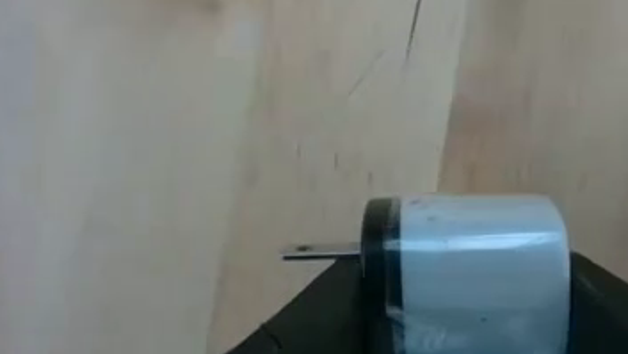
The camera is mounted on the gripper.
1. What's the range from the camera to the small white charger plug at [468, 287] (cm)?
Approx. 9 centimetres.
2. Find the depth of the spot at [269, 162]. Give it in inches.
Approx. 5 inches.
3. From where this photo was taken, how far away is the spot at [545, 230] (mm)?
Approx. 89 millimetres.
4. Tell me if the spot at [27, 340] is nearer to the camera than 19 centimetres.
Yes.
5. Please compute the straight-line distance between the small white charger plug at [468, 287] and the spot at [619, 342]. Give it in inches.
Approx. 1 inch.
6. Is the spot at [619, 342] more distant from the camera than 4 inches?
No.
